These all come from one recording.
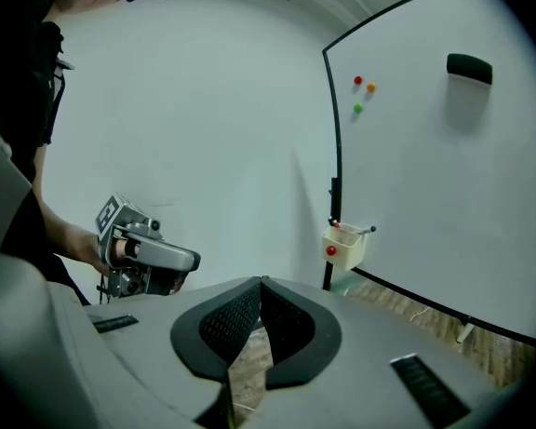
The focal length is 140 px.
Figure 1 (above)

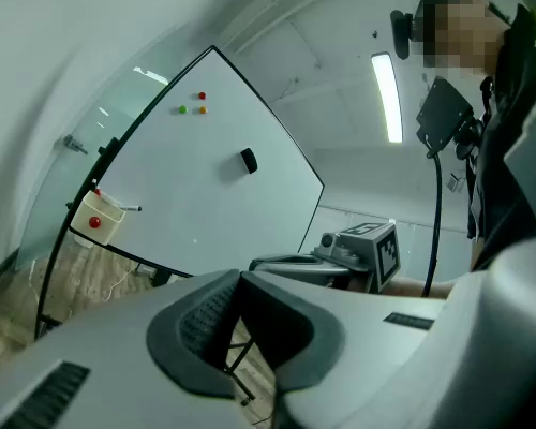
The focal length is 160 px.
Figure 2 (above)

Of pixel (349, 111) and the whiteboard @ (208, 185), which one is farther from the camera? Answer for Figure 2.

My answer is pixel (349, 111).

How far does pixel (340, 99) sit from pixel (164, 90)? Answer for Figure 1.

Estimated: 833 mm.

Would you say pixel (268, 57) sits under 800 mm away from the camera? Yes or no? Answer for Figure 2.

No

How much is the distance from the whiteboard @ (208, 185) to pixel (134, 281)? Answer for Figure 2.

roughly 1735 mm

